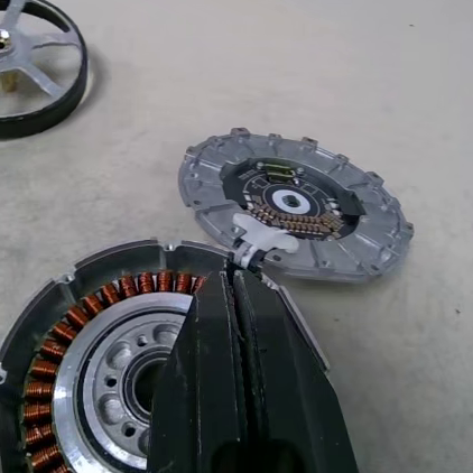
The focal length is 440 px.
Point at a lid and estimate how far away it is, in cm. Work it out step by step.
Pixel: (299, 213)
Opposite edges: (179, 189), (412, 224)
Span in pixels = sqrt((412 - 179)**2 + (224 - 189)**2) = 236 px
True span ~ 8.5 cm
Distance from the camera = focal length * true span / span in pixels = 440 * 8.5 / 236 = 15.8 cm
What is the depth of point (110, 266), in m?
0.134
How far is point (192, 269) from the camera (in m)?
0.133
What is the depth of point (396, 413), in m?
0.128
